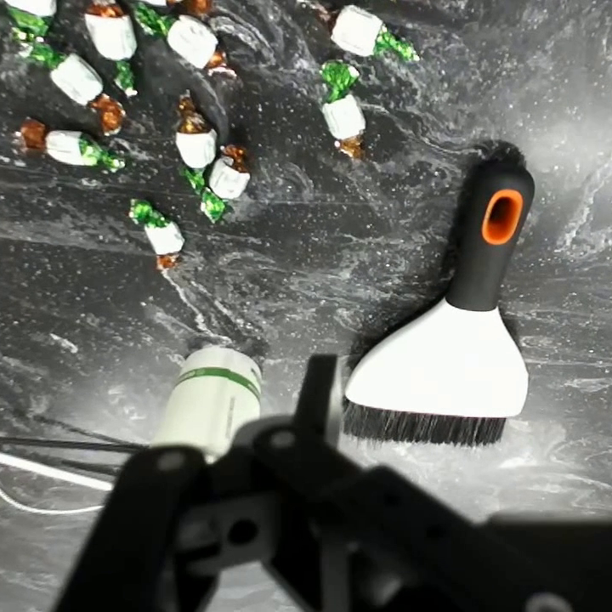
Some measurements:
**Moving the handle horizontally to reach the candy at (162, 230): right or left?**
Left.

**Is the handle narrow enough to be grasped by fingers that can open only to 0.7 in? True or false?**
False.

